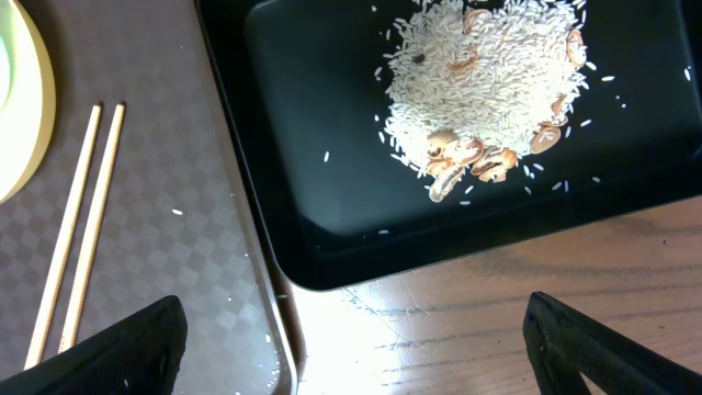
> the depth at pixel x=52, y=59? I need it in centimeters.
23.6
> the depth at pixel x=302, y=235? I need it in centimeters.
23.5
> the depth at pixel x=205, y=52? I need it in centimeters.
22.7
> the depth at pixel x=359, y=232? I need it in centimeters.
23.3
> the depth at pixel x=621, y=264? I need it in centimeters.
22.6
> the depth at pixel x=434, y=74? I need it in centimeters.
21.6
